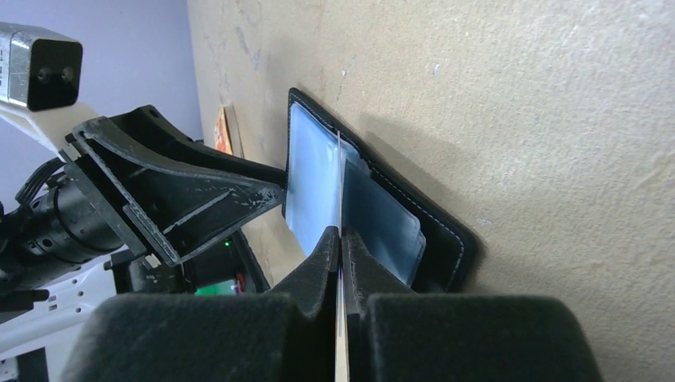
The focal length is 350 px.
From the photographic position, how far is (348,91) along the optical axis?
0.565 feet

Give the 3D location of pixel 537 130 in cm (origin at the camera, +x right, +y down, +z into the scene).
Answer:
(5.3, -1.8, 9.3)

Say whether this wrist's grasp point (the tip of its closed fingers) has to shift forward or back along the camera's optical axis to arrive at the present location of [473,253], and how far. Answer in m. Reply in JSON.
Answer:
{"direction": "back", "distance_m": 0.031}

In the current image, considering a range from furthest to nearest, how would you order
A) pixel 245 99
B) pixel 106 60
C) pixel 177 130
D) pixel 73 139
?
pixel 106 60
pixel 245 99
pixel 177 130
pixel 73 139

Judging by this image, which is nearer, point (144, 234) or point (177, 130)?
point (144, 234)

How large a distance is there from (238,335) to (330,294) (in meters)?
0.047

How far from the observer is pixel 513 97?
9.8 centimetres

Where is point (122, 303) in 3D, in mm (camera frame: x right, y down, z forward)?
(-22, 11, 34)

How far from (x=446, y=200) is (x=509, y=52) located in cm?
5.4

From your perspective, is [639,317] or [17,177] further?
[17,177]

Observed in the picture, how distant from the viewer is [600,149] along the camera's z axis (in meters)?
0.081

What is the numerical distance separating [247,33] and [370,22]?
0.606 feet

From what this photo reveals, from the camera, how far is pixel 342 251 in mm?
115

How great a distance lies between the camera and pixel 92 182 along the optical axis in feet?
0.669

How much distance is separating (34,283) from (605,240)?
1.106ft

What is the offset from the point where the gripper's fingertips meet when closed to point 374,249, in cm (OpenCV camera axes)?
(1.6, 0.9, 1.0)

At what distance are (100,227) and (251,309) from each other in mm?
247

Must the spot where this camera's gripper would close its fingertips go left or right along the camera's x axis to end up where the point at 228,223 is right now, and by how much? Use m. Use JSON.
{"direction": "left", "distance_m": 0.076}

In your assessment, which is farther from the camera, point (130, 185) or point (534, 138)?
point (130, 185)

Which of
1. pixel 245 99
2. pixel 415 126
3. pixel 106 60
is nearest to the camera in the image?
pixel 415 126

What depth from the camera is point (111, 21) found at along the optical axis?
1.675 feet

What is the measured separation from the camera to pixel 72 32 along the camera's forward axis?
0.496m

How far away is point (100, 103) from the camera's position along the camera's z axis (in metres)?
0.562

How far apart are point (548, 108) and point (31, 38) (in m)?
0.253

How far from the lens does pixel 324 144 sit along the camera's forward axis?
18.5cm

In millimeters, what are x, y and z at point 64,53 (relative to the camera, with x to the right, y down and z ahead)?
(-172, -88, 209)

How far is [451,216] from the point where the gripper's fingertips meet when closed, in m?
0.048
